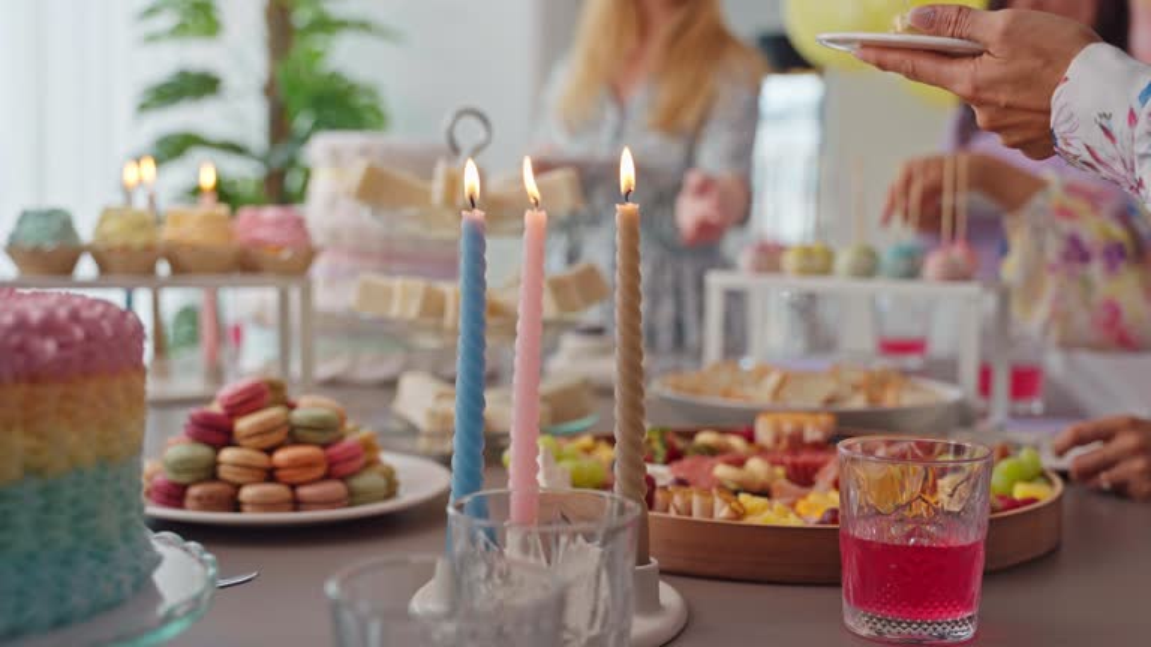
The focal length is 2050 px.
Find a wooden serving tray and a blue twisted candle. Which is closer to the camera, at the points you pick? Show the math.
Wooden serving tray: pixel (823, 544), depth ≈ 146.4 cm
Blue twisted candle: pixel (469, 349), depth ≈ 122.0 cm
Comparison: 122.0 < 146.4
Closer to the camera: blue twisted candle
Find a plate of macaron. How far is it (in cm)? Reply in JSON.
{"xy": [282, 463], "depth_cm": 161.0}
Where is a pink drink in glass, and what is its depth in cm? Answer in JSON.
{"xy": [911, 578], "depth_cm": 133.4}
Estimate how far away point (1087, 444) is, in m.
1.90
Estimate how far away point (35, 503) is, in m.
1.15
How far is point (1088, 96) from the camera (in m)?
1.43
